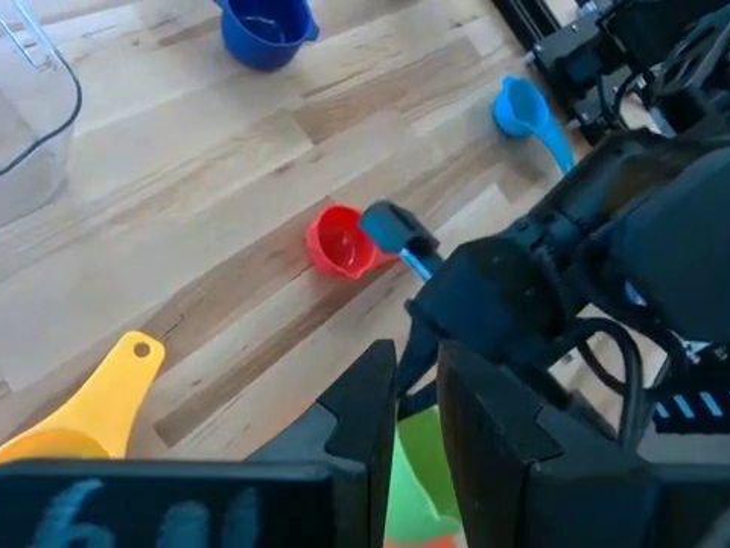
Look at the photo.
<question>Which is nearer in depth, pixel column 443, row 156 or the red cup at pixel column 341, row 241? Answer in a sentence.</question>
<answer>Of the red cup at pixel column 341, row 241 and pixel column 443, row 156, the one nearer the lens is the red cup at pixel column 341, row 241.</answer>
<question>depth from camera for pixel column 642, row 276
Measure in inches. Answer in a sentence.</question>
<answer>Looking through the camera, pixel column 642, row 276 is about 6.5 in away.</answer>
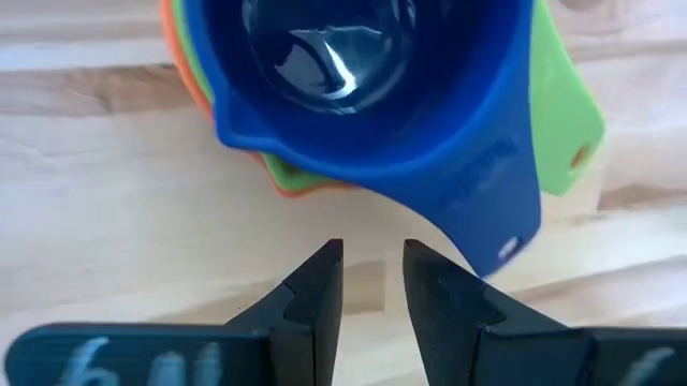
<question>Which is nearer in depth, the dark blue cup at pixel column 365, row 87 or the green cup at pixel column 559, row 107? Answer in a sentence.</question>
<answer>Of the green cup at pixel column 559, row 107 and the dark blue cup at pixel column 365, row 87, the one nearer the lens is the green cup.</answer>
<question>depth from camera for pixel column 250, row 284
Measure in inches. Answer in a sentence.</question>
<answer>Looking through the camera, pixel column 250, row 284 is about 6.3 in away.</answer>
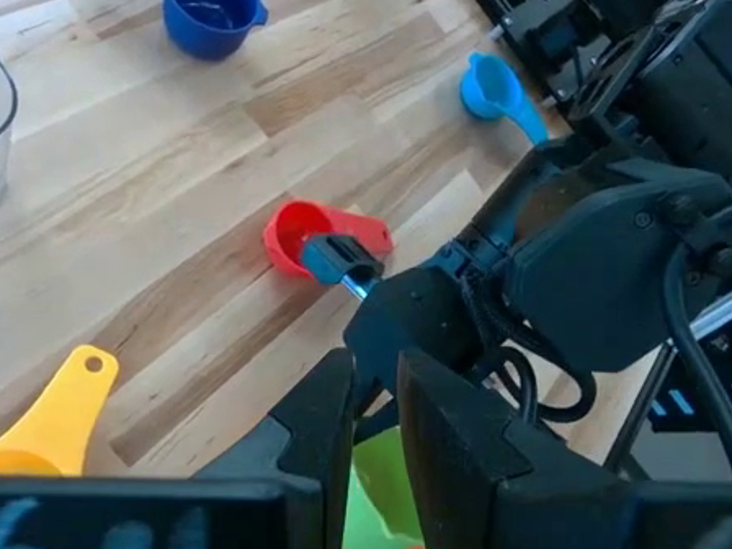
<question>Which is nearer in depth, pixel column 79, row 30 or pixel column 670, row 84? Answer in a sentence.</question>
<answer>Of pixel column 670, row 84 and pixel column 79, row 30, the one nearer the lens is pixel column 670, row 84.</answer>
<question>depth from camera for pixel column 278, row 445
Measure in inches. Answer in a sentence.</question>
<answer>Looking through the camera, pixel column 278, row 445 is about 2.6 in away.</answer>
